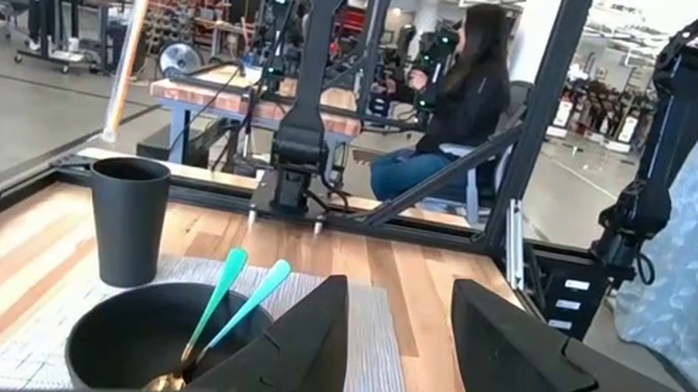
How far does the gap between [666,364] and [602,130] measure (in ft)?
10.363

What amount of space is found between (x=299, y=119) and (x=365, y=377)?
1.351 ft

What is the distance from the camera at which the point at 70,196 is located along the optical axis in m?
0.732

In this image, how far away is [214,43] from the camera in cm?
494.9

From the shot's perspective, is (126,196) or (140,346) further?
(126,196)

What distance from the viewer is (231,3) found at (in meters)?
4.871

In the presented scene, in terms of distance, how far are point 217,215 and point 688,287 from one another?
2.479 meters

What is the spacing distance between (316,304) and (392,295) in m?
0.561

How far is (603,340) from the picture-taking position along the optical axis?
2390 millimetres

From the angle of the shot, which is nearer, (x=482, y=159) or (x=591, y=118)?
(x=482, y=159)

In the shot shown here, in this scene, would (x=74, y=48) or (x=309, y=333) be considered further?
(x=74, y=48)

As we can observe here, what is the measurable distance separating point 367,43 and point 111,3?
4.245 m

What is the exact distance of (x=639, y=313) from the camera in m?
2.396

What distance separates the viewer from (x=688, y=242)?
2.178 m

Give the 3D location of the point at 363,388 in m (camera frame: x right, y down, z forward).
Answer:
(0.014, 0.193, 0.449)

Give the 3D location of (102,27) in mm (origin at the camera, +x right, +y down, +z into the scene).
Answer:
(-2580, -1762, 4986)

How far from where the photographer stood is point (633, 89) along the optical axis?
4.586 metres

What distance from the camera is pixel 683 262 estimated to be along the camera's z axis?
7.278 ft

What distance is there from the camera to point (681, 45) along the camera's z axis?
0.674 metres

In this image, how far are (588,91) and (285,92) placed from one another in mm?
4000

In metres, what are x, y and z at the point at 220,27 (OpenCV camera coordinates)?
(-1.326, -1.736, 4.885)

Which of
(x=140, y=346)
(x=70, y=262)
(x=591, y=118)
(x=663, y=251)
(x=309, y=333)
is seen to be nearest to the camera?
(x=309, y=333)

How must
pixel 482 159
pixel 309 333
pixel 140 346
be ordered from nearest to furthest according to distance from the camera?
1. pixel 309 333
2. pixel 140 346
3. pixel 482 159
